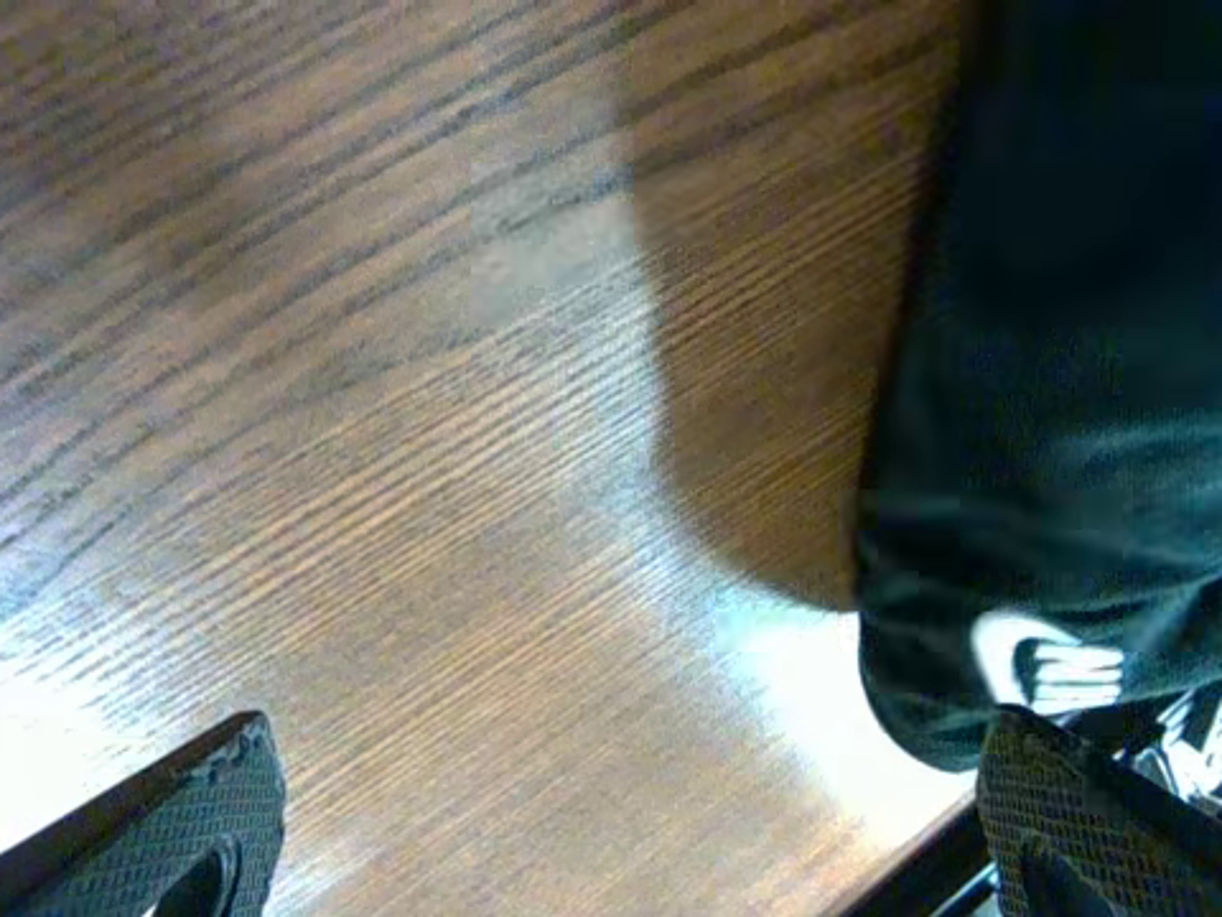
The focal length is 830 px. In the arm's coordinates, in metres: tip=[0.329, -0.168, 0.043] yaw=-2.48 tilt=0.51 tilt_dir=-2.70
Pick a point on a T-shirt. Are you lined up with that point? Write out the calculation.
T-shirt: at (1169, 360)
Where the gripper would land: (467, 498)
Gap right in the picture ~ 0.113 m
Gap up in the picture ~ 0.018 m
Picture right, in the arm's axes = (cos(yaw), sin(yaw)) = (cos(-2.48), sin(-2.48)) = (-0.789, -0.614)
Picture up, in the arm's axes = (-sin(yaw), cos(yaw)) = (0.614, -0.789)
Move = gap right * picture right + gap up * picture up = 0.113 * (-0.789, -0.614) + 0.018 * (0.614, -0.789) = (-0.078, -0.084) m
Goal = tip + move = (0.329, -0.168) + (-0.078, -0.084) = (0.251, -0.252) m
Length of the move = sqrt((-0.078)**2 + (-0.084)**2) = 0.115 m
Lined up (within 0.02 m)? 0.115 >= 0.02, so no
